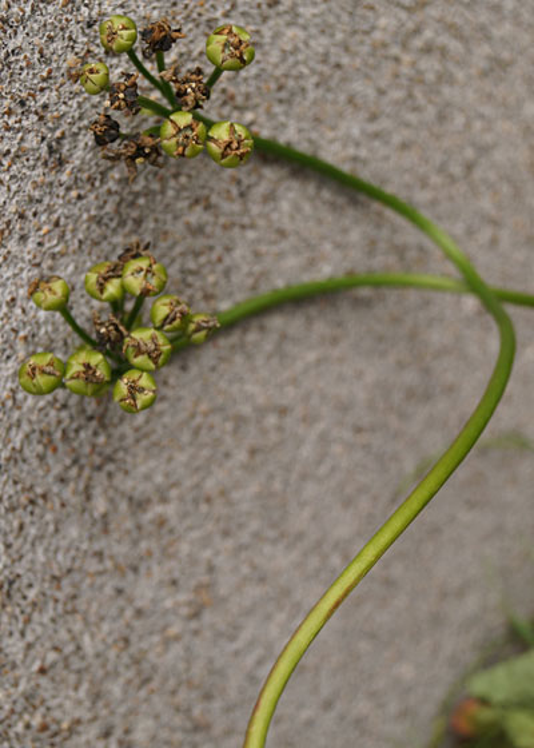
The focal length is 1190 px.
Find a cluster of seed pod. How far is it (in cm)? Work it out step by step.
Location: (115, 334)
Edge pixels: (24, 388), (176, 297)
Size in the image = sqrt((176 - 24)**2 + (388 - 297)**2) = 177 px
True size ~ 2.2 cm
Depth = focal length * true size / size in the image = 1190 * 2.2 / 177 = 14.8 cm
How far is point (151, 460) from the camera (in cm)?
18.4
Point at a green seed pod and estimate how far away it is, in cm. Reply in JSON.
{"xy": [230, 47], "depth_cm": 14.5}
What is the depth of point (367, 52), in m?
0.187
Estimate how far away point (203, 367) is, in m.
0.187
